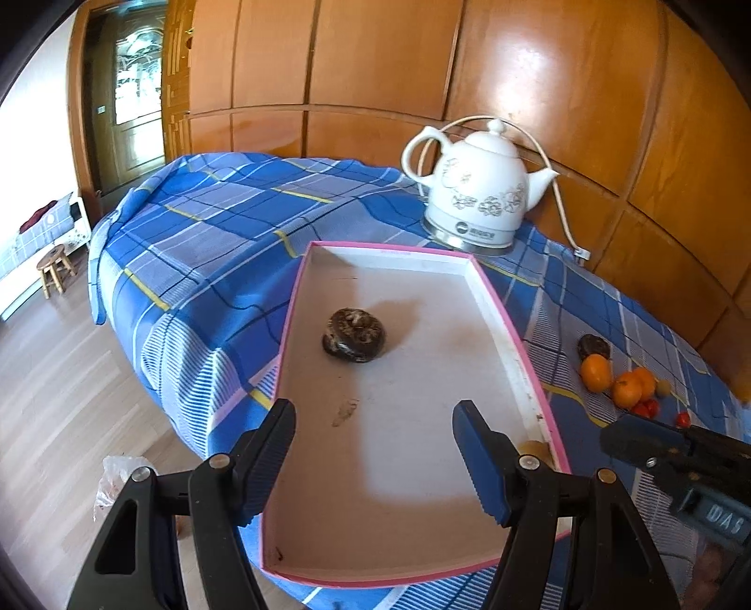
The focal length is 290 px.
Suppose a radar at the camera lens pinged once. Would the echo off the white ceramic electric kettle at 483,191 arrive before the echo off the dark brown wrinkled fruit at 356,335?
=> no
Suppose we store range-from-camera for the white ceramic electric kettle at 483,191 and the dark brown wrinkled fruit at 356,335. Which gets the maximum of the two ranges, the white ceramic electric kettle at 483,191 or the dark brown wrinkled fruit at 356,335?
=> the white ceramic electric kettle
